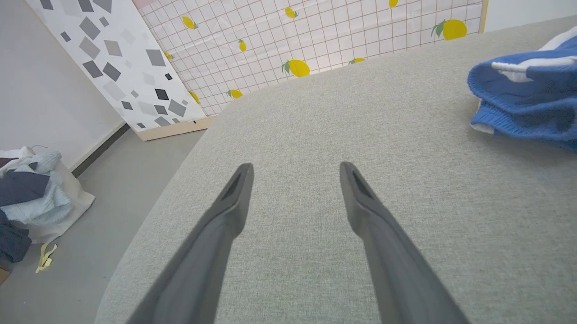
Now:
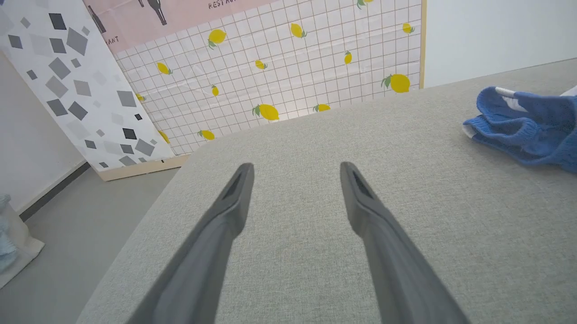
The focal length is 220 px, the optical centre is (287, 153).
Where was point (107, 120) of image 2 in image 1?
[140, 80]
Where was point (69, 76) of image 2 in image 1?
[99, 36]
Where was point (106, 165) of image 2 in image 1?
[143, 126]
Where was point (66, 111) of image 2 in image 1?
[101, 73]
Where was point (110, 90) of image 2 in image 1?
[139, 49]
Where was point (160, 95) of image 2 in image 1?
[187, 53]
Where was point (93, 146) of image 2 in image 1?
[130, 107]
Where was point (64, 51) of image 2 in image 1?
[91, 10]
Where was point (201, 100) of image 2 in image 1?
[228, 57]
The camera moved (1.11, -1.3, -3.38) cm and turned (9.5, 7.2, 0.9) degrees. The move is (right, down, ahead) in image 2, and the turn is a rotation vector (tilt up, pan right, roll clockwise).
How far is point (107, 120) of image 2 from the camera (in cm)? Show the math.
Match in image 1: (140, 80)
Lens distortion: small
Corrected for the turn = (140, 80) rotated by (-9.5, -7.2, -0.9) degrees = (103, 116)
Disparity in x = 103 - 107 = -4 px, too small to triangulate
Depth by eye ~ 108.2 cm
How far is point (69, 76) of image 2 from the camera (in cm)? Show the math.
Match in image 1: (99, 36)
Lens distortion: too large to triangulate
Depth by eye ~ 96.0 cm
